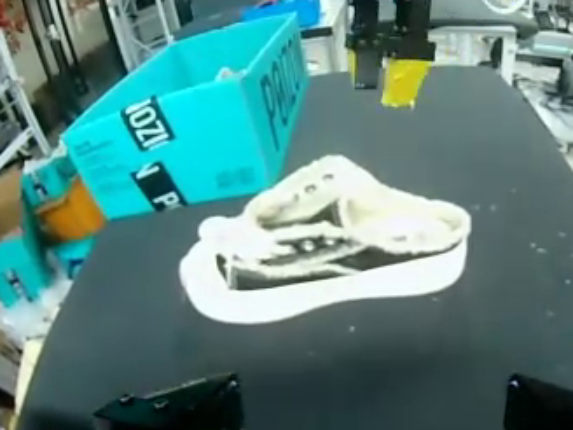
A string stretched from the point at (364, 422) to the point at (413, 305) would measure 111 millimetres.
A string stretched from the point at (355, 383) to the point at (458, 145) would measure 353 millimetres.
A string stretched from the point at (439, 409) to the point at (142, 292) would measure 334 millimetres.
